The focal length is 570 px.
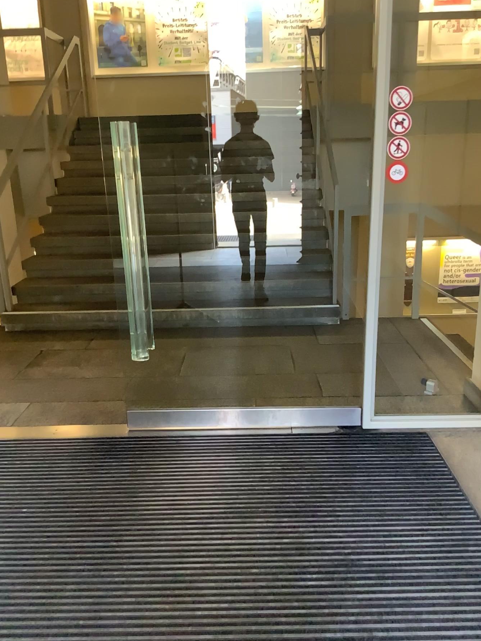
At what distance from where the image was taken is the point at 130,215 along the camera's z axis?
279cm

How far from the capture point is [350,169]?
4.53m

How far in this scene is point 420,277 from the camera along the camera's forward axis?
4.77 meters

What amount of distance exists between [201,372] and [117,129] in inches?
65.6

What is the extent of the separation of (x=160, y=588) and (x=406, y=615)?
0.80m

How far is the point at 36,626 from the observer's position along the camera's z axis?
1.80m

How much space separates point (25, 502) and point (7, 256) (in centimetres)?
278

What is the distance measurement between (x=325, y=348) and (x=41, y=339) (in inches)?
87.0

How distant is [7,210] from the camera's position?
4650mm

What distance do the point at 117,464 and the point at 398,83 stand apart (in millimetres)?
2166

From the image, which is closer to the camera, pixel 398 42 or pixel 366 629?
pixel 366 629

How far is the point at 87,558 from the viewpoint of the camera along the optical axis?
2097 mm

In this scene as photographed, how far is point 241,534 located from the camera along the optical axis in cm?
220

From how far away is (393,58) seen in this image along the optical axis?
2.52 meters

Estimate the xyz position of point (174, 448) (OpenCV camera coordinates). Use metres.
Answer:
(-0.33, 0.63, 2.86)

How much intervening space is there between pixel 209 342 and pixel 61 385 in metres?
1.17

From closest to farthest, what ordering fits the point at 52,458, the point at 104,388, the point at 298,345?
the point at 52,458
the point at 104,388
the point at 298,345

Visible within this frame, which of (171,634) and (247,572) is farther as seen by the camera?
(247,572)

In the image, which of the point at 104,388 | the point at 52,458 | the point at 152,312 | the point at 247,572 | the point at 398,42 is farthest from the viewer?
the point at 152,312

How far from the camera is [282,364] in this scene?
3859 millimetres

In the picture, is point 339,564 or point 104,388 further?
point 104,388

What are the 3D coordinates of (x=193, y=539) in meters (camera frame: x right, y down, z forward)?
(-0.18, 0.83, 2.18)

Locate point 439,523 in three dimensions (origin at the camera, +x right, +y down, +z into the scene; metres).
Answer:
(0.77, 0.78, 2.22)
